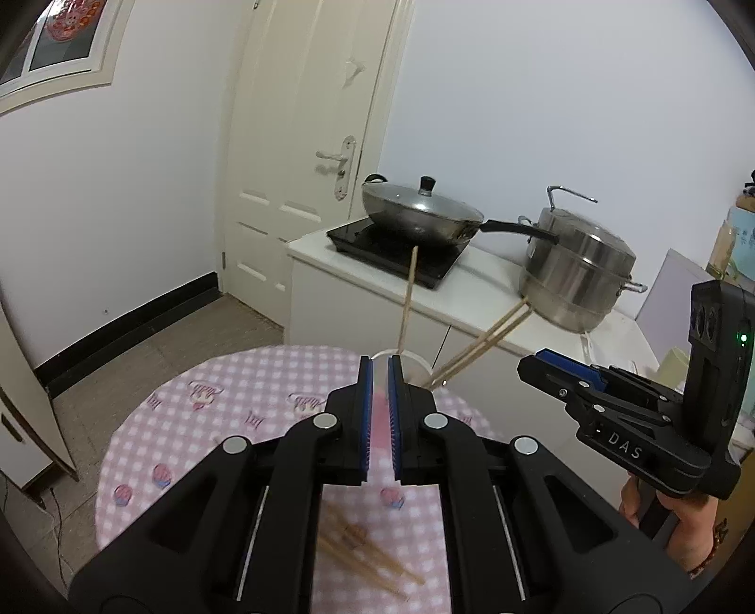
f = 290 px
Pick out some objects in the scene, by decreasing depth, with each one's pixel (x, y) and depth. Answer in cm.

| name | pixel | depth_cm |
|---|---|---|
| white door | [309, 70] | 92.8 |
| white cabinet | [327, 309] | 65.6 |
| black induction cooker | [367, 242] | 65.4 |
| silver wok with lid | [423, 217] | 59.8 |
| white cabinet | [491, 385] | 54.0 |

